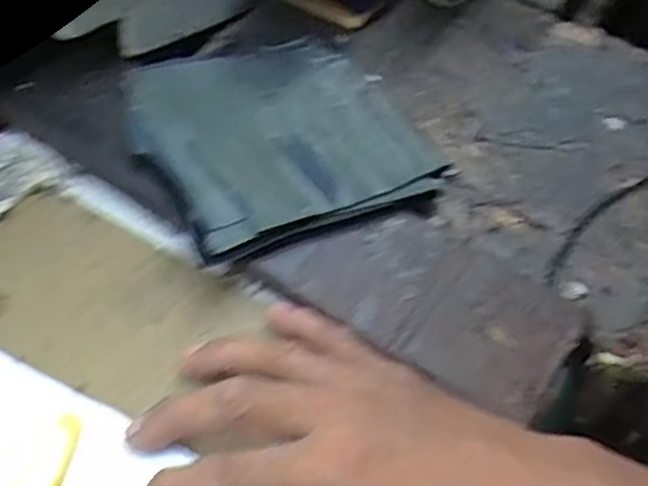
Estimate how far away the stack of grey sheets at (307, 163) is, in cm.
40.0
